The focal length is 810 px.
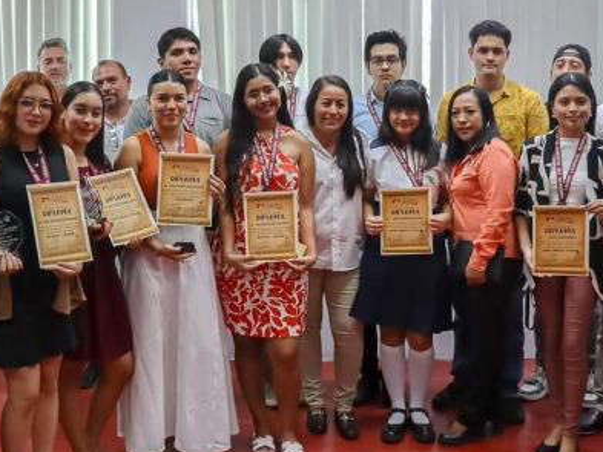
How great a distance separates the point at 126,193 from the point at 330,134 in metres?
1.04

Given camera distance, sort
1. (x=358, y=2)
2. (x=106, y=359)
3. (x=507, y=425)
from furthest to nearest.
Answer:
(x=358, y=2), (x=507, y=425), (x=106, y=359)

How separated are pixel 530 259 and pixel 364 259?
0.74 m

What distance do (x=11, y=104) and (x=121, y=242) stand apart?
2.07 feet

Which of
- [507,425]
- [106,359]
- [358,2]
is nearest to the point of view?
[106,359]

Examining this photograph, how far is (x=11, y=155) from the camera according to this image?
2.72 m

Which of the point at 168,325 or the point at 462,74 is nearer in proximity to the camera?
the point at 168,325

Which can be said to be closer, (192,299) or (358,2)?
(192,299)

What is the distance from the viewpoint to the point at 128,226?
3.01m

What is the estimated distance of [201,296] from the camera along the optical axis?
326 centimetres

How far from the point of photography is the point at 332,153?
3650 millimetres

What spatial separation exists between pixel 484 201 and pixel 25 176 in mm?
1850

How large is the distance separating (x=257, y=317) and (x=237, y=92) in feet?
3.09

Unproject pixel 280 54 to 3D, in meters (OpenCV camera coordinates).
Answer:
(-0.11, -0.89, 4.14)

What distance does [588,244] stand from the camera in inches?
127

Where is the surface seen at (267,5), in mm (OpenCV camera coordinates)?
(-212, -1389, 5038)

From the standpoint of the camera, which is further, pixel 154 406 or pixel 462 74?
pixel 462 74

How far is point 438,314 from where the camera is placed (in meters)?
3.58

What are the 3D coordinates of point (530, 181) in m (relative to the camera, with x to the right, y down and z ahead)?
(0.95, -0.19, 3.35)

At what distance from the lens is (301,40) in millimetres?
5059

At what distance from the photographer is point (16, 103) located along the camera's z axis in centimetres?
269

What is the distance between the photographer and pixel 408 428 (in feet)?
12.5

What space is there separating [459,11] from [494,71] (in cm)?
108
